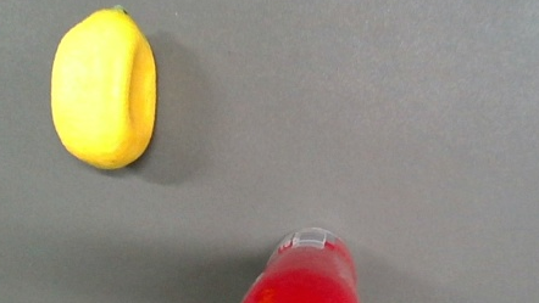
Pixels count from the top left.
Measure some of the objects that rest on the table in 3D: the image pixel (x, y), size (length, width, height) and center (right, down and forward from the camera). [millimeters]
1. yellow lemon: [104, 69]; [80, 40, 51]; [-84, -32, 266] mm

